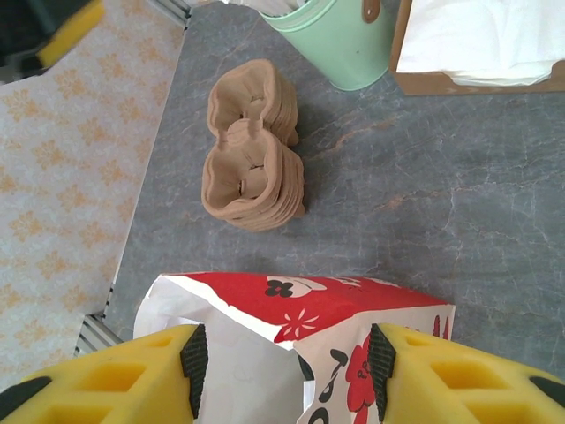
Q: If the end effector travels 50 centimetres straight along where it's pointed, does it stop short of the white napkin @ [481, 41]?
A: No
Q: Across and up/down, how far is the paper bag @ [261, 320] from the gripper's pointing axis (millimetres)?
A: 12 millimetres left, then 45 millimetres down
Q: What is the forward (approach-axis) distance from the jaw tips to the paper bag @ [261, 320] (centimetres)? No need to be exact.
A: 5 centimetres
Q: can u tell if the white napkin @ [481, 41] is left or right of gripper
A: Right
